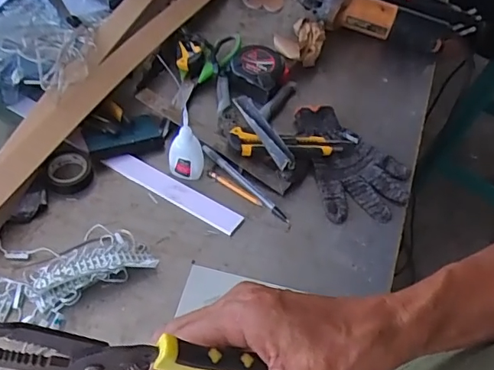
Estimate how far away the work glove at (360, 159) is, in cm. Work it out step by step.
Endpoints: (330, 106), (330, 221)
True size ~ 15.9 cm
Size in the image = 221 - 106 = 115 px
Focal length ~ 500 px
Depth = focal length * true size / size in the image = 500 * 15.9 / 115 = 69.1 cm
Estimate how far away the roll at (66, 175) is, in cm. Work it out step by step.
Endpoints: (45, 171), (93, 171)
True size ~ 6.1 cm
Size in the image = 93 - 45 = 48 px
Depth = focal length * true size / size in the image = 500 * 6.1 / 48 = 63.5 cm
